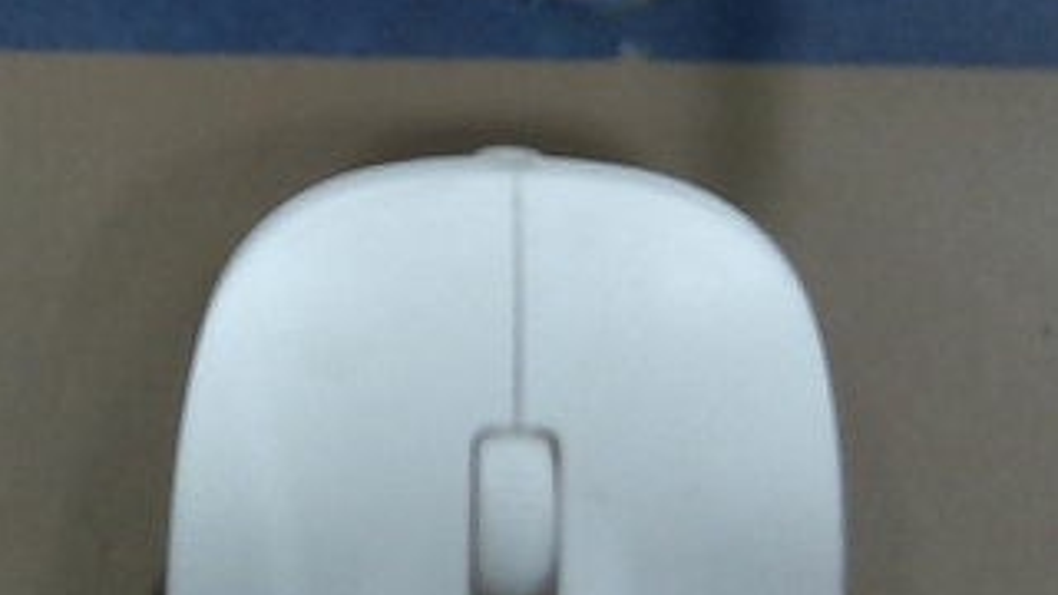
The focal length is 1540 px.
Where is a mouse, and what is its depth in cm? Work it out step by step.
Pixel: (507, 537)
Opposite edges: (170, 545), (841, 545)
Apparent size = 841 - 170 = 671 px
True size ~ 5.6 cm
Depth = focal length * true size / apparent size = 1540 * 5.6 / 671 = 12.9 cm
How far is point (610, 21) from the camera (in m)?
0.138
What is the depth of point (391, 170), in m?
0.130
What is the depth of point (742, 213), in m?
0.143
